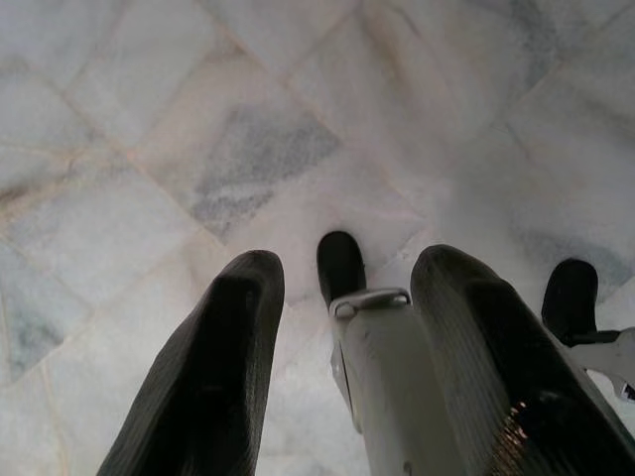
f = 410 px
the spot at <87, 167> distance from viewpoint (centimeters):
66
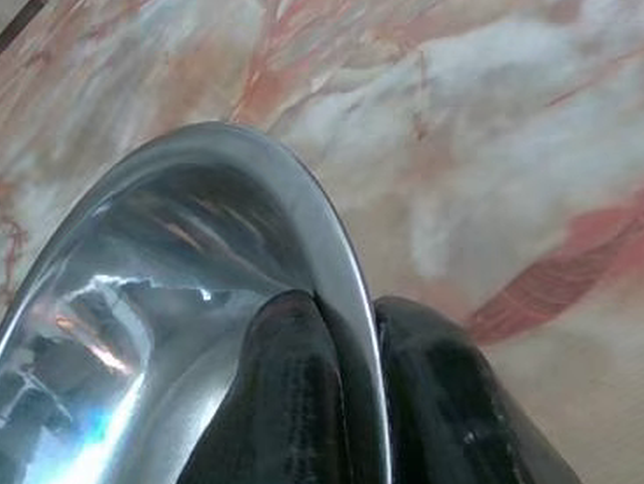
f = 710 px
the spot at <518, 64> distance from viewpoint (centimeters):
21
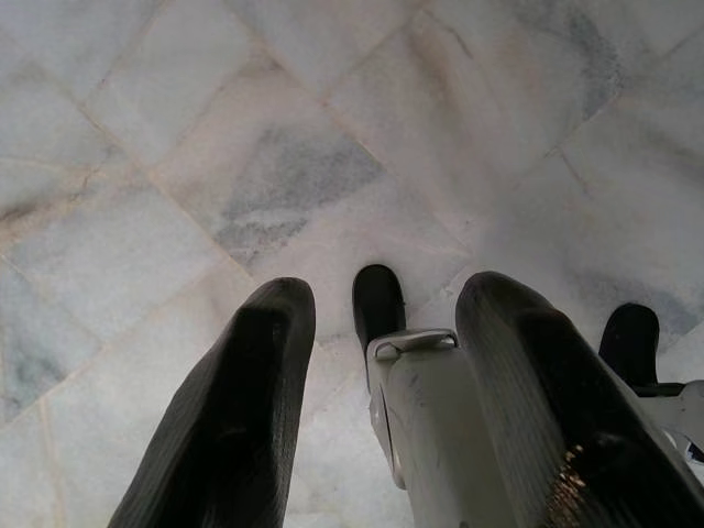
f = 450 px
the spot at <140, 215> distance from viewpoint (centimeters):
66
